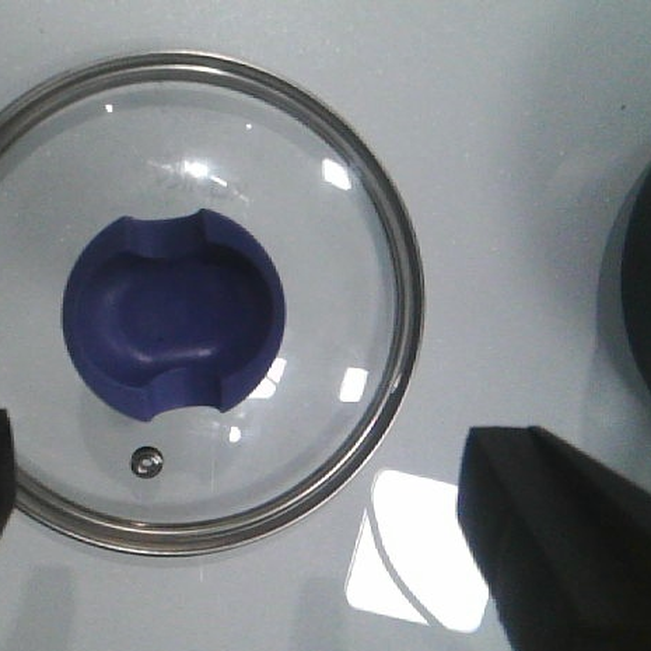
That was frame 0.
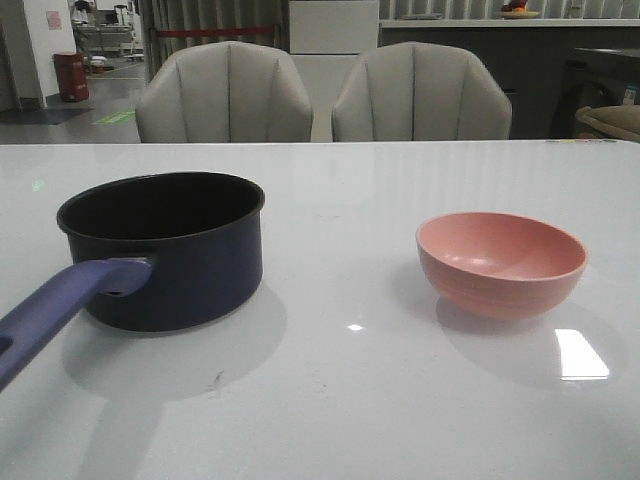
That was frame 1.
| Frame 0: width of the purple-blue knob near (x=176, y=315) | 0.058 metres |
